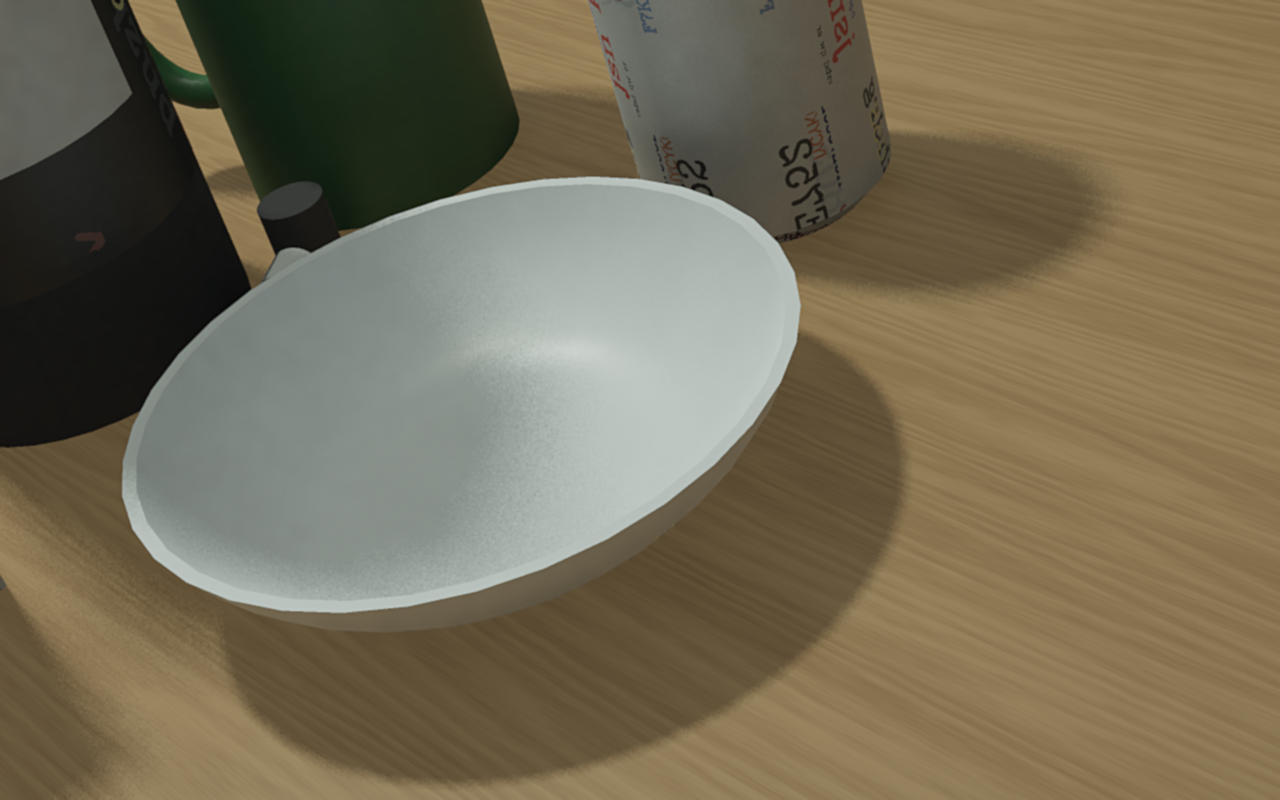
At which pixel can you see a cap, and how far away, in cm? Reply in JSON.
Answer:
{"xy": [297, 218], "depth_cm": 52.1}

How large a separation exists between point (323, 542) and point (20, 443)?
112 mm

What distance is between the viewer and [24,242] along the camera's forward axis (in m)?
0.465

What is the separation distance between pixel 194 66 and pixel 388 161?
15.8cm

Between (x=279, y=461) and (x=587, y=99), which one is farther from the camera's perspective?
(x=587, y=99)

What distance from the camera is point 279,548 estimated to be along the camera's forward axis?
422 millimetres

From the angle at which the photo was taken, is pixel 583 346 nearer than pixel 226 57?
Yes

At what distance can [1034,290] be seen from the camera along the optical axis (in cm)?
44.4

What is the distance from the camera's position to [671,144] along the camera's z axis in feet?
1.542

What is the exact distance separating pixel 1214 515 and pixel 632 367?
136 mm

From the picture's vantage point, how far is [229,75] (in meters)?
0.527

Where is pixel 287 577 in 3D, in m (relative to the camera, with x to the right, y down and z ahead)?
(-0.072, 0.036, 0.411)

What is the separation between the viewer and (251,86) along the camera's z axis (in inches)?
20.65

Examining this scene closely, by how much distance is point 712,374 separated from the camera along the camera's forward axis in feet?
1.411

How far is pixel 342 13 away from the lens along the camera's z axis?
0.509 metres

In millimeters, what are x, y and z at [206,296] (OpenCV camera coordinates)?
(-109, -26, 504)

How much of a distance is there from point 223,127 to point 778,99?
227 millimetres

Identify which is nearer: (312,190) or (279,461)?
(279,461)
